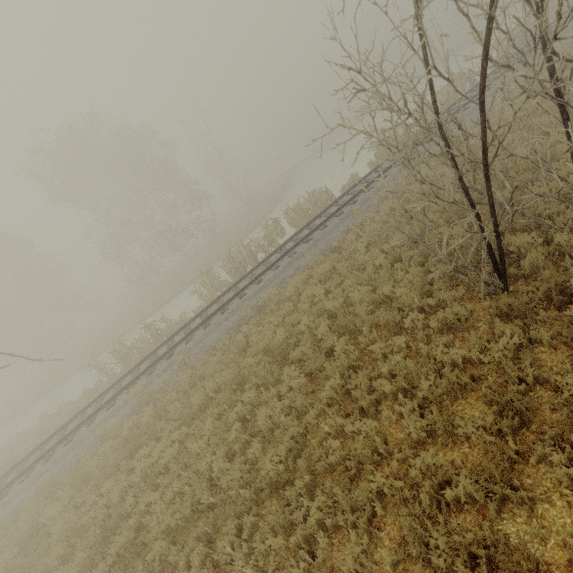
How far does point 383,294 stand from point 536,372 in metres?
4.19

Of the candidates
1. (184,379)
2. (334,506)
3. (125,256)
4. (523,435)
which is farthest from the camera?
(125,256)

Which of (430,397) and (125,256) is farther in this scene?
(125,256)

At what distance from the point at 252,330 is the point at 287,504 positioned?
6499 millimetres

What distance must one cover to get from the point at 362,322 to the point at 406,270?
221 cm

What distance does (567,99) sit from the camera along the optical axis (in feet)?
15.6

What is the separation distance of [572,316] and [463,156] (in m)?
3.11

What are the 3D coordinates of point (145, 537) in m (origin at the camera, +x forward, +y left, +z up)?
(7.01, 3.09, -5.50)

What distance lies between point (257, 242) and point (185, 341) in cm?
935

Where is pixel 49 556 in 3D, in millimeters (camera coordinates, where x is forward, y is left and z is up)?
(8533, 6252, -7142)

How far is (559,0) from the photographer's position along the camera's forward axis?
2.69 m

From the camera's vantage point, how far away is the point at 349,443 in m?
5.34

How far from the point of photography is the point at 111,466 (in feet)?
33.5

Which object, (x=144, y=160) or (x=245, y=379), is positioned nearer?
(x=245, y=379)

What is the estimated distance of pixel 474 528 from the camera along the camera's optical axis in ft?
12.5

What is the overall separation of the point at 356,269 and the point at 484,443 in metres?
6.66

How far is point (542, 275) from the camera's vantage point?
570cm

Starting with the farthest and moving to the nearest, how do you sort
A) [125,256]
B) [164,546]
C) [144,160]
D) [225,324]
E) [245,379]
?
1. [125,256]
2. [144,160]
3. [225,324]
4. [245,379]
5. [164,546]

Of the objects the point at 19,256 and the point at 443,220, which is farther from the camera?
the point at 19,256

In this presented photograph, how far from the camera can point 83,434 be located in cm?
1265

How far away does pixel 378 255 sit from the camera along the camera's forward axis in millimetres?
10149
